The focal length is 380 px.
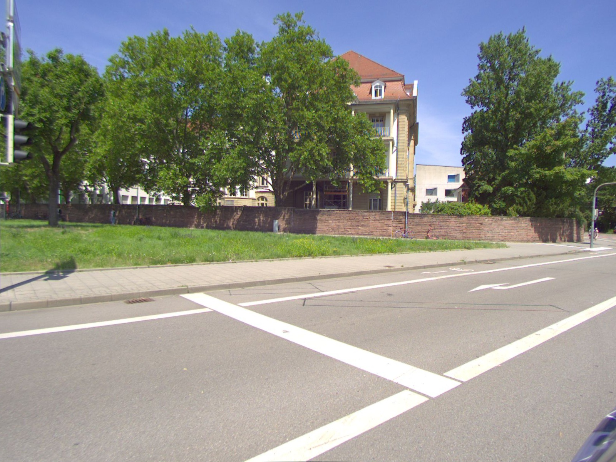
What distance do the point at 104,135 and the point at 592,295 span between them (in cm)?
3704

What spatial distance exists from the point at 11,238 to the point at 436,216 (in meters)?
29.3

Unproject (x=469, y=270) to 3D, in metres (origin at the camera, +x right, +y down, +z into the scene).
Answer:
(5.67, 1.33, 13.36)

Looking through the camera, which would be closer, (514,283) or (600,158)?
(514,283)

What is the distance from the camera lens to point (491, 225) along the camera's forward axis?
111 feet

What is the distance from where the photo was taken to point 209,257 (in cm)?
1187

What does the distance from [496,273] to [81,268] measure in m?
12.2

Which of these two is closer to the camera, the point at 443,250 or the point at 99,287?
the point at 99,287

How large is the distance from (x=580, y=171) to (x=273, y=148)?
27615mm

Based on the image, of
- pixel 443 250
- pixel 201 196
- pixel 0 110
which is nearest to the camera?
pixel 0 110

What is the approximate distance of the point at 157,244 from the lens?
15.3 m

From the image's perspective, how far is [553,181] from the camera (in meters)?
34.9

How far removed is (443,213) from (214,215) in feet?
72.2

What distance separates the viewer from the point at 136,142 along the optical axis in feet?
115

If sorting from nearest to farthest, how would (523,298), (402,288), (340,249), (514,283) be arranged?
(523,298) → (402,288) → (514,283) → (340,249)

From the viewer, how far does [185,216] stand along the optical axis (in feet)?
131

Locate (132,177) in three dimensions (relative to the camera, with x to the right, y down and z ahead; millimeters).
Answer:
(-21541, -6321, 47120)

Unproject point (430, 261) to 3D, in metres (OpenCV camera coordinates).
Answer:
(4.83, 1.14, 15.06)

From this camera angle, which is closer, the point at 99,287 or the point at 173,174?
the point at 99,287

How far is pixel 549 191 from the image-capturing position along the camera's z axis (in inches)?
1373

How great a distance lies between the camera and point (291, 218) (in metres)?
35.9

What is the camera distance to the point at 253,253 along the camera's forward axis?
1356 cm

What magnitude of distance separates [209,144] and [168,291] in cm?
2618
